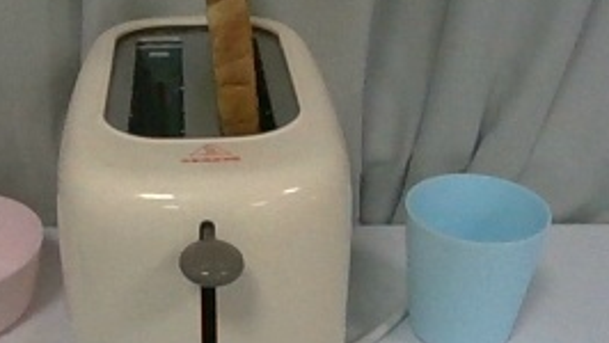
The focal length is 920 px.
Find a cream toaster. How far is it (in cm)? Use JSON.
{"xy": [207, 238], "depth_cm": 35.3}
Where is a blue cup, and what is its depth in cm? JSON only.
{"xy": [481, 277], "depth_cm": 47.5}
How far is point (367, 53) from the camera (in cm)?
53.5
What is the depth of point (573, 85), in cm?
55.6
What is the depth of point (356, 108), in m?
0.56
